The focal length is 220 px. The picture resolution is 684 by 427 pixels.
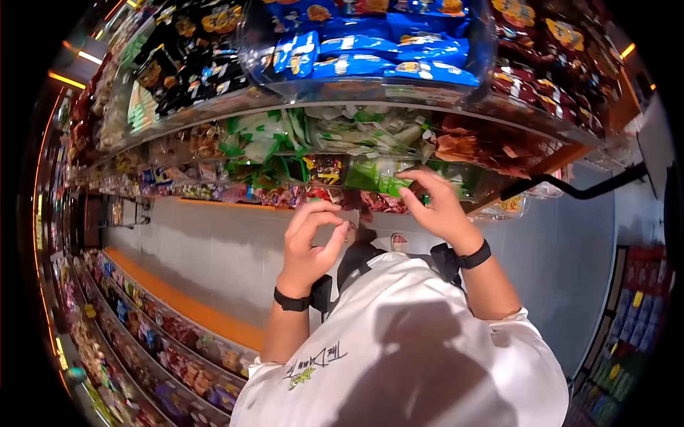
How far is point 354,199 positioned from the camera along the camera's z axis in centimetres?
96.7

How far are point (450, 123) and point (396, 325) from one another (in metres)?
0.353

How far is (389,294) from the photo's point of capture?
1.086ft

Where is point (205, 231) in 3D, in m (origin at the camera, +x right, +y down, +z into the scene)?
(-1.392, 0.140, 1.772)

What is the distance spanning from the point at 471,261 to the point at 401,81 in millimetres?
288

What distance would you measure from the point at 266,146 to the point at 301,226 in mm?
302

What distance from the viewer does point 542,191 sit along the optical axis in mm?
484

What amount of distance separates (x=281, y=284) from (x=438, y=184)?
29.0 centimetres

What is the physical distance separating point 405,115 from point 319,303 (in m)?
0.379

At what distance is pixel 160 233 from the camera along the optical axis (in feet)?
6.218

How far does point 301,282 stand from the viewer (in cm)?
31.2

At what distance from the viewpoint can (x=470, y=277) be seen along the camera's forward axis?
322mm

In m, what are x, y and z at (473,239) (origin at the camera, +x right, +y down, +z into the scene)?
(0.199, 0.036, 0.309)

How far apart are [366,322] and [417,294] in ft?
0.319

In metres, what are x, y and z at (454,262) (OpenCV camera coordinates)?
(0.182, 0.080, 0.344)

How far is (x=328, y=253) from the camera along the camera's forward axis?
30.9cm

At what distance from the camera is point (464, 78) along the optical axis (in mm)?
163

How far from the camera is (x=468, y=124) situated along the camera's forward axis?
326mm
